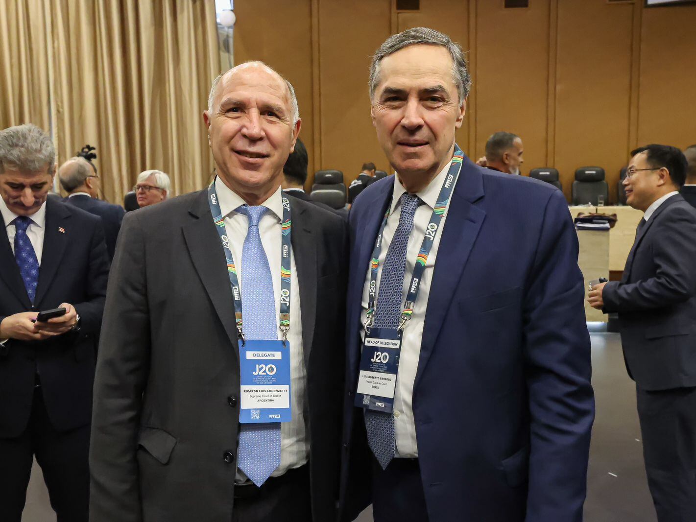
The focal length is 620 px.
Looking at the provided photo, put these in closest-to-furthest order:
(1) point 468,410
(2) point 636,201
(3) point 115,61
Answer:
1. (1) point 468,410
2. (2) point 636,201
3. (3) point 115,61

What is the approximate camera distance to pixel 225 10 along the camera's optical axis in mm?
9748

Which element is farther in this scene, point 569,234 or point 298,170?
point 298,170

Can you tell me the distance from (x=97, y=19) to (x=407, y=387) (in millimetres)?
8526

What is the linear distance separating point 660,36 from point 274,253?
11.2m

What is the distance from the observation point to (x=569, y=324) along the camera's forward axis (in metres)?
1.36

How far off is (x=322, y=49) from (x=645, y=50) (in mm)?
5504

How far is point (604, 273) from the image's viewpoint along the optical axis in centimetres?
676

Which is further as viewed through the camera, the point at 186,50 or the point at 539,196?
the point at 186,50

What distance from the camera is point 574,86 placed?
35.1 feet

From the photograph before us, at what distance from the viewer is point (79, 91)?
27.3ft

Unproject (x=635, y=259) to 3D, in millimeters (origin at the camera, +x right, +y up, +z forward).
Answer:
(1410, 8, 3055)

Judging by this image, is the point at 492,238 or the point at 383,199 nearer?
the point at 492,238

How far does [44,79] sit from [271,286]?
7812 mm

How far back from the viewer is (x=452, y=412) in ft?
4.54

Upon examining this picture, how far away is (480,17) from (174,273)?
1034 centimetres

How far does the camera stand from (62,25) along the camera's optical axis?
8.02 meters

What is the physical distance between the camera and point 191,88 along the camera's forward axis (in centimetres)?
925

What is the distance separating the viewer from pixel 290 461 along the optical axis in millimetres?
1489

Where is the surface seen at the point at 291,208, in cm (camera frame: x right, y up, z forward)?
(-15, 14, 164)

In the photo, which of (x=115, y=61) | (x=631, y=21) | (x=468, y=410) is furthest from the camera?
(x=631, y=21)

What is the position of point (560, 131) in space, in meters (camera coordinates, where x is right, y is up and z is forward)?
(3.70, 2.26, 10.83)

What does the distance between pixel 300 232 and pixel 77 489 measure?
1.53 m
